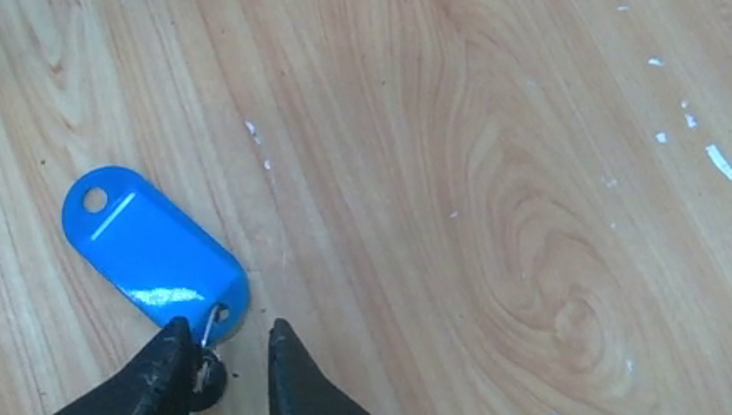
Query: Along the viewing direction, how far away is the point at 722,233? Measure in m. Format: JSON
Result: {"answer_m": 0.168}
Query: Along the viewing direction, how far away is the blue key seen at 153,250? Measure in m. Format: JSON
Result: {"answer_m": 0.148}
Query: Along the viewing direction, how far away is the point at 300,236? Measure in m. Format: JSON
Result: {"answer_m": 0.160}
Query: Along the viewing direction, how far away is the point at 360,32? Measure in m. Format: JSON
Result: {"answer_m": 0.173}
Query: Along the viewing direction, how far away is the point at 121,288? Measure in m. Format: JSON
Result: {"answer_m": 0.147}
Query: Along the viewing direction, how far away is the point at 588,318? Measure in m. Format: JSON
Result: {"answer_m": 0.161}
